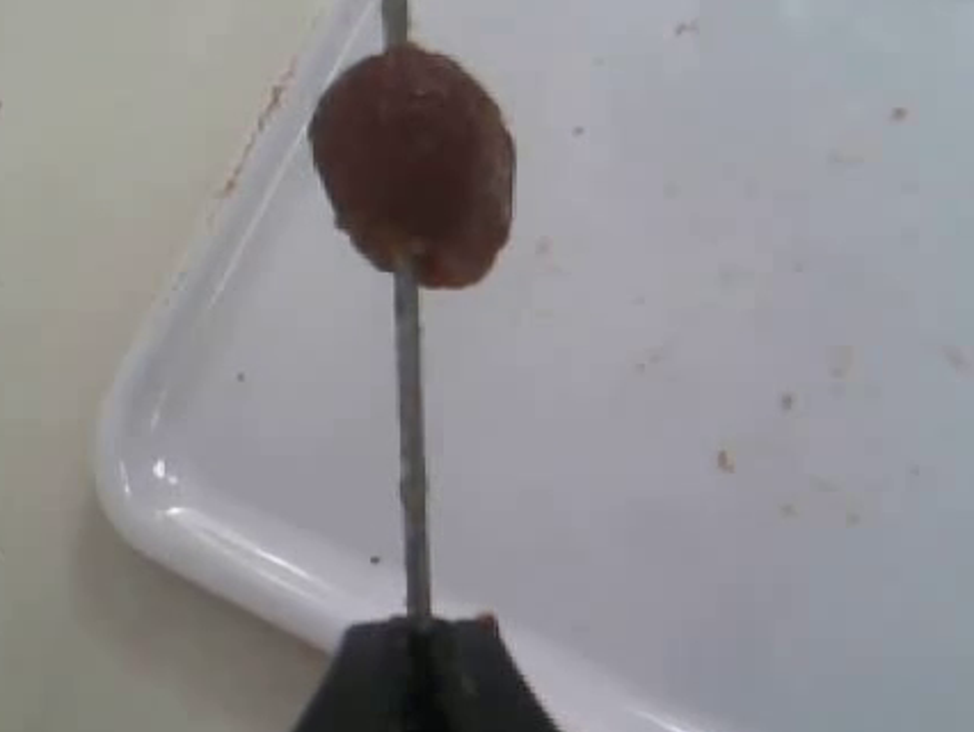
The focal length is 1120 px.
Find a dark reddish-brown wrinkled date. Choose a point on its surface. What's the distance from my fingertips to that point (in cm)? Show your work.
Where the fingertips would meet: at (418, 705), depth: about 12.0 cm
Dark reddish-brown wrinkled date: at (410, 136), depth: about 10.7 cm
Ahead = object depth - fingertip depth = 10.7 - 12.0 = -1.3 cm
Right of the fingertips: about -0.1 cm
Down from the fingertips: about -5.7 cm
Total distance = sqrt(ahead^2 + right^2 + down^2) = sqrt((-1.3)^2 + (-0.1)^2 + (-5.7)^2) = 5.8 cm
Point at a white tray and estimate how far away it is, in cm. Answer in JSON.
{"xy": [826, 621], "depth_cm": 19.5}
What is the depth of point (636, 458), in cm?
21.7
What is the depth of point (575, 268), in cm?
23.6
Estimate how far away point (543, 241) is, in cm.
24.1
